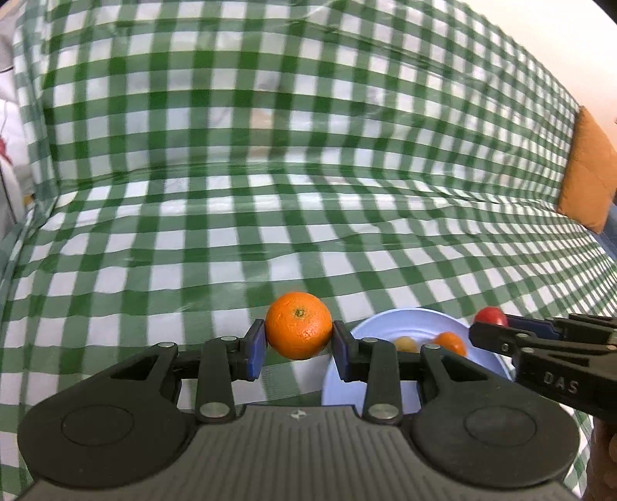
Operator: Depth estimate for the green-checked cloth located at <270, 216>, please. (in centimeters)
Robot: about 36.2 cm
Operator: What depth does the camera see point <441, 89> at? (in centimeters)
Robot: about 42.6 cm
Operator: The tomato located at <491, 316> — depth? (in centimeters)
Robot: about 16.9 cm
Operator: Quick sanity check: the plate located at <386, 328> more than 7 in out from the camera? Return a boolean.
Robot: true
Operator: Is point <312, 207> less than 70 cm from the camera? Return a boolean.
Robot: true
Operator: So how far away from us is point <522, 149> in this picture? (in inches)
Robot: about 21.5 in
